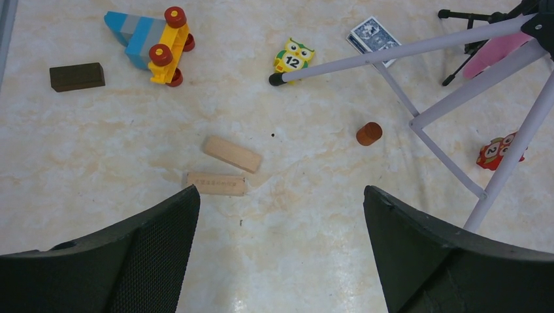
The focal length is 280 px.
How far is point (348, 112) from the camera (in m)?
0.46
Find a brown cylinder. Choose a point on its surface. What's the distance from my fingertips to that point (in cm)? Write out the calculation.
Where the fingertips would meet: pixel (281, 193), depth ≈ 14.9 cm
Brown cylinder: pixel (370, 133), depth ≈ 42.0 cm
Ahead = object depth − fingertip depth = 42.0 − 14.9 = 27.1 cm
Right of the fingertips ≈ 13.2 cm
Down from the fingertips ≈ -5.4 cm
Straight-line distance = √(ahead² + right² + down²) = √(27.1² + 13.2² + (-5.4)²) = 30.6 cm
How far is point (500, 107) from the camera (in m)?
0.53
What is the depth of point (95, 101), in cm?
38.2
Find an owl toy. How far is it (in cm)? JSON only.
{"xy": [293, 58], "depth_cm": 44.5}
